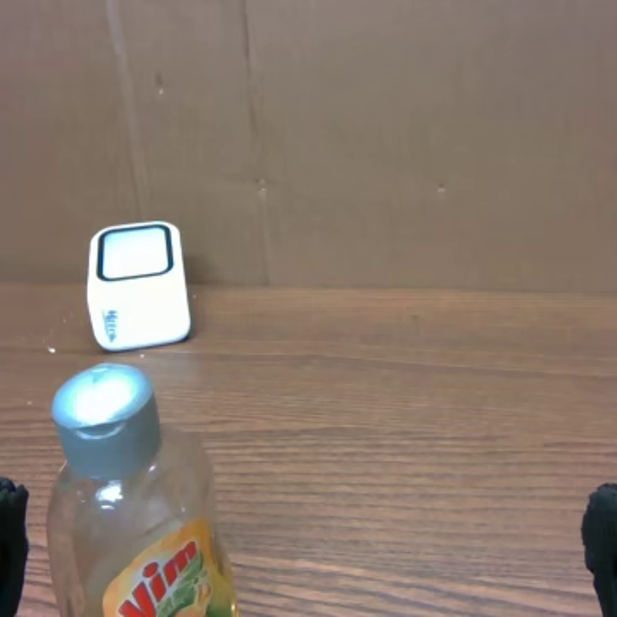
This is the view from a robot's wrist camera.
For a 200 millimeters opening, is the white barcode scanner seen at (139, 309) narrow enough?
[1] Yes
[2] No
[1] Yes
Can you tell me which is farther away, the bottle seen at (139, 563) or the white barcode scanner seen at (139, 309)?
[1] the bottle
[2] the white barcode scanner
[2] the white barcode scanner
